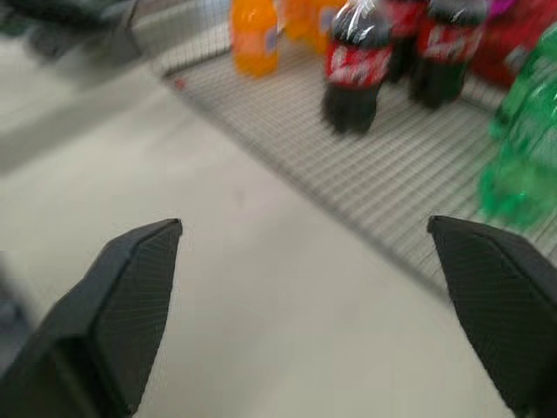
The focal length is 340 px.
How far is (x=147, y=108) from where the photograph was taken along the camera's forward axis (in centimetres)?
41.6

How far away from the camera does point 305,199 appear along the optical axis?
0.320 metres

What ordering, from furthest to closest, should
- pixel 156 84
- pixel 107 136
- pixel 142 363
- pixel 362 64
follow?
pixel 156 84
pixel 107 136
pixel 362 64
pixel 142 363

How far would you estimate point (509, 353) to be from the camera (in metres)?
0.069

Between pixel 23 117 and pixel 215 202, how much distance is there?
0.924ft

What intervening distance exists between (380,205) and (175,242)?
0.255 metres

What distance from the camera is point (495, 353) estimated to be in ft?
0.240

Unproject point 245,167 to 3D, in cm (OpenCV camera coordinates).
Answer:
(-3.0, -4.1, 34.9)

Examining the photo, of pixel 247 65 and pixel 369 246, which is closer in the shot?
pixel 369 246

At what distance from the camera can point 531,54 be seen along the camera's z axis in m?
0.310

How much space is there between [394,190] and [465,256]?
257 millimetres

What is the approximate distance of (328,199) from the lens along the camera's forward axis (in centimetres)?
32.0

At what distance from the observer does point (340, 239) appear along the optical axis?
29.0 centimetres

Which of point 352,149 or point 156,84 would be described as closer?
point 352,149

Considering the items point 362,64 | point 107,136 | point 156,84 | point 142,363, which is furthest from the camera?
point 156,84

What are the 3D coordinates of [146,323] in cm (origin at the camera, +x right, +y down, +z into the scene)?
(-2.8, 2.5, 7.3)

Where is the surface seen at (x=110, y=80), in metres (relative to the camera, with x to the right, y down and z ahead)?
(-0.223, -0.172, 0.459)

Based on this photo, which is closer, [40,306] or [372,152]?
[40,306]

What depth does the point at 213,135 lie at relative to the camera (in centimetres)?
38.3

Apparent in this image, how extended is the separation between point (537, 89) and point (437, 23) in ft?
0.466

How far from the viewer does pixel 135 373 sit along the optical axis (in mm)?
67

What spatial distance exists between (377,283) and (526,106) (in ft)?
0.551

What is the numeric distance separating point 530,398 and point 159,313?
78mm
